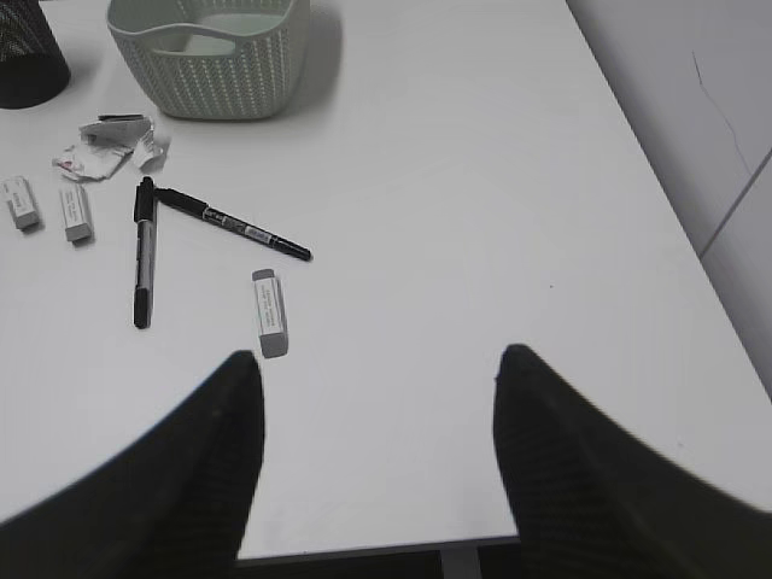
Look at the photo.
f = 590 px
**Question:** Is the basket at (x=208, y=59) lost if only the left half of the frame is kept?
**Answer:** no

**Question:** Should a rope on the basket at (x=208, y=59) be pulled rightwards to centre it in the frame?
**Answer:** yes

